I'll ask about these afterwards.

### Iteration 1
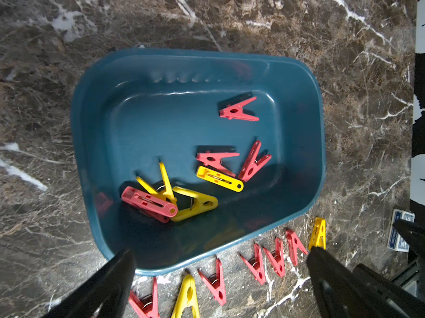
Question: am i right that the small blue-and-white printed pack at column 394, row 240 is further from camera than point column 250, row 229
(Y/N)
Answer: Y

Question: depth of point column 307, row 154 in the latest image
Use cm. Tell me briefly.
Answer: About 23.4 centimetres from the camera.


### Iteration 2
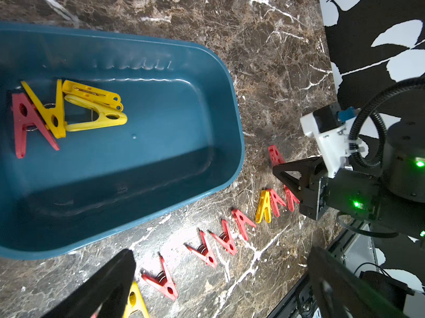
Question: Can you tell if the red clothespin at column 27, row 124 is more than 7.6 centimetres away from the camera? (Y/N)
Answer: Y

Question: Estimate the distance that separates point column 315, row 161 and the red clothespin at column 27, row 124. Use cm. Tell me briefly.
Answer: About 35.1 centimetres apart.

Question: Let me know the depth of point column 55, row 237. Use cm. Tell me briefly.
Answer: Depth: 15.8 centimetres.

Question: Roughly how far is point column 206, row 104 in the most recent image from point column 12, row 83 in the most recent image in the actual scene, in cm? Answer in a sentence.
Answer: I'd say 20.7 centimetres.

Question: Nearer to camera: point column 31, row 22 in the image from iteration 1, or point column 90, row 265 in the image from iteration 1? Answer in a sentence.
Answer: Point column 31, row 22 in the image from iteration 1 is closer to the camera.

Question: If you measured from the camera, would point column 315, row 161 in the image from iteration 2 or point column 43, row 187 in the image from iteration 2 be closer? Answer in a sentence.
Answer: Point column 43, row 187 in the image from iteration 2 sits closer.

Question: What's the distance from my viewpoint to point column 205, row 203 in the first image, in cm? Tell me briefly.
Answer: Somewhere near 22.3 centimetres.

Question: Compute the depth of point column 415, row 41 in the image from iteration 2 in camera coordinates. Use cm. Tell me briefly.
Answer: Approximately 40.1 centimetres.

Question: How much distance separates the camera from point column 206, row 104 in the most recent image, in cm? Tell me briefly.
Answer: Approximately 27.3 centimetres.

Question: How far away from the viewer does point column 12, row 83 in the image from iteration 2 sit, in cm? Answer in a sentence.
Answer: The depth is 17.6 centimetres.

